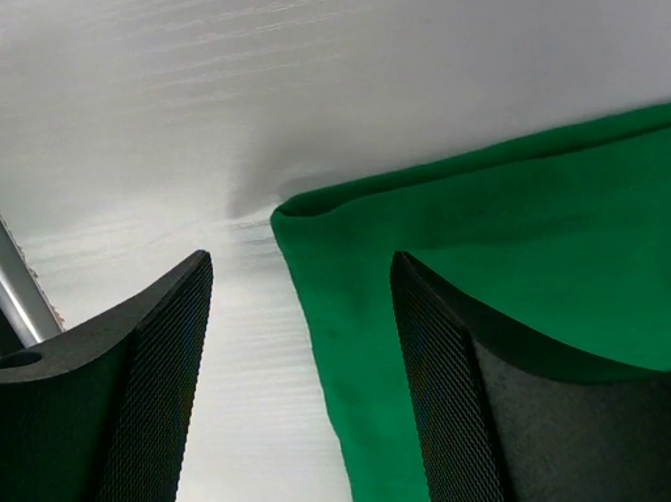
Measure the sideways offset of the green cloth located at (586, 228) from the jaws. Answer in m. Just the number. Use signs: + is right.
+0.083

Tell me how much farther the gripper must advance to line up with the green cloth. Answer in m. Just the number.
0.006

